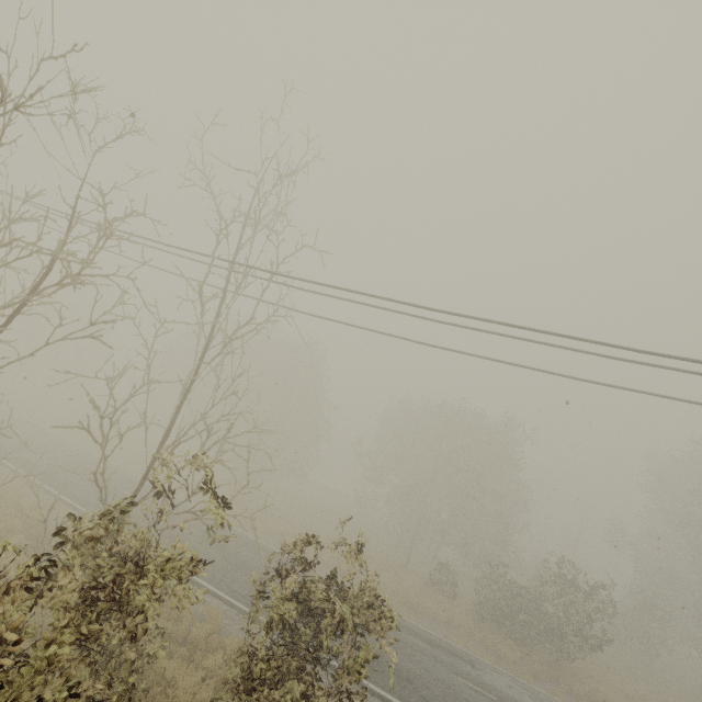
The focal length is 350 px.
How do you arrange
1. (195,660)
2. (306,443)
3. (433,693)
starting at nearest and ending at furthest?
(195,660)
(433,693)
(306,443)

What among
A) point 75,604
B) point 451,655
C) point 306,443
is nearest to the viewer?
point 75,604

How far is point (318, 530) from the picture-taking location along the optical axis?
27.6m

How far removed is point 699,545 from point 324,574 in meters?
25.7

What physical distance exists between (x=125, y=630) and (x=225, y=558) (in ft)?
46.2

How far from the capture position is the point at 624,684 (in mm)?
20719

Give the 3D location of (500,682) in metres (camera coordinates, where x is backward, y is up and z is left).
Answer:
(-15.20, -14.36, -6.48)

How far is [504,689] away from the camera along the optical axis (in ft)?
48.2

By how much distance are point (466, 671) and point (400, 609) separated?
522 centimetres

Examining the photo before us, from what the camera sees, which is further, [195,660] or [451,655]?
[451,655]

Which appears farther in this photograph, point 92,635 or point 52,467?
point 52,467

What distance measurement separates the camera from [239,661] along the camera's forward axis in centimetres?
649

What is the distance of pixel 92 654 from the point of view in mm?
4477

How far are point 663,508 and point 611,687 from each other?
17.9 metres

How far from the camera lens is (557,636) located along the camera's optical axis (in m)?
18.8

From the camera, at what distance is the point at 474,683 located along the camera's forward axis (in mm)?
14180

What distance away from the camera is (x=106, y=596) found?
14.9 ft

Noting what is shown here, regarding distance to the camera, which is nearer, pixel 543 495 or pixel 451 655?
pixel 451 655
